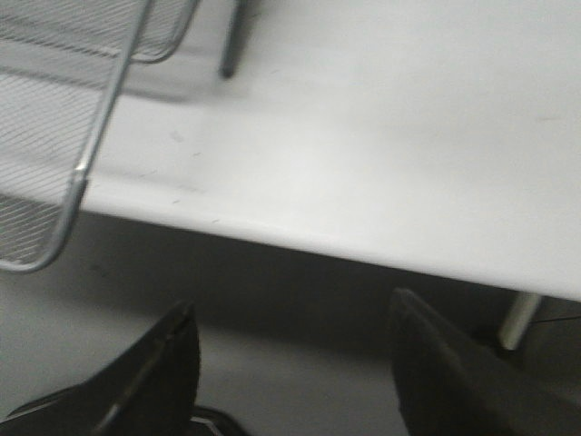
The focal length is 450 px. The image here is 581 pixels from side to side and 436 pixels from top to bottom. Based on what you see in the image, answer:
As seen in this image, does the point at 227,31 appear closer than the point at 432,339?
No

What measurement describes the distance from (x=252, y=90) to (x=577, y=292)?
0.269 meters

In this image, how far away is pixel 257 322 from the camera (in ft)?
3.305

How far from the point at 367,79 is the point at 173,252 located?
2.632ft

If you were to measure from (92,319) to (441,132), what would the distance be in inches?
36.77

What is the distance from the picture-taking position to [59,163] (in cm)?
32.3

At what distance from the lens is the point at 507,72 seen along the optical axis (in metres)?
0.347

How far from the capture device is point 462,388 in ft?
0.232

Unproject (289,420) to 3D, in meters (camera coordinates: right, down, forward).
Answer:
(0.003, 0.447, 0.948)

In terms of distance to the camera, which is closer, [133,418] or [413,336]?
[133,418]

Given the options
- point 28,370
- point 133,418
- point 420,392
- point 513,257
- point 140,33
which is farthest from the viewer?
point 28,370

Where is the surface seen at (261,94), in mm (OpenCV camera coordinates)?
(-20, -86, 341)

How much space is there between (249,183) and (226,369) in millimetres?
760

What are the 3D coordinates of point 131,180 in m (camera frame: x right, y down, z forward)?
(-0.112, -0.019, 0.320)

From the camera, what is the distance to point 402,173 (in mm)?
324

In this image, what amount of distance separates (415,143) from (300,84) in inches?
3.84

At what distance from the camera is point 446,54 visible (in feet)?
1.152

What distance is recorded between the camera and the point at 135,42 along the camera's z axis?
0.696 feet

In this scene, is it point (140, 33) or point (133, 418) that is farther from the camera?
point (140, 33)

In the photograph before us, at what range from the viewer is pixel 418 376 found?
3.58 inches

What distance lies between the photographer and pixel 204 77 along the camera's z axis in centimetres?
34.4

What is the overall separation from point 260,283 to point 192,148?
0.738m

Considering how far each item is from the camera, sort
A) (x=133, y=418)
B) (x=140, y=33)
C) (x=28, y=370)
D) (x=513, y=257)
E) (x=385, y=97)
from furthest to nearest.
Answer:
1. (x=28, y=370)
2. (x=385, y=97)
3. (x=513, y=257)
4. (x=140, y=33)
5. (x=133, y=418)
